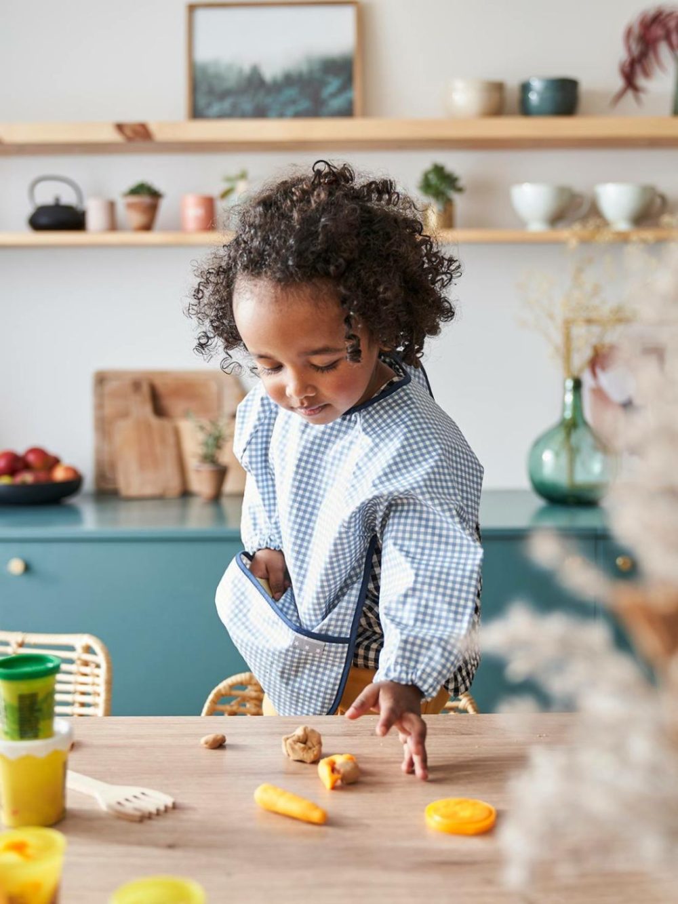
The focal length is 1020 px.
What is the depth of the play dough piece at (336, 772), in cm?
98.8
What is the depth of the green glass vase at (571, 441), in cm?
256.6
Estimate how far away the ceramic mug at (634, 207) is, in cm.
264.6
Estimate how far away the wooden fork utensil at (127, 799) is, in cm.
93.7
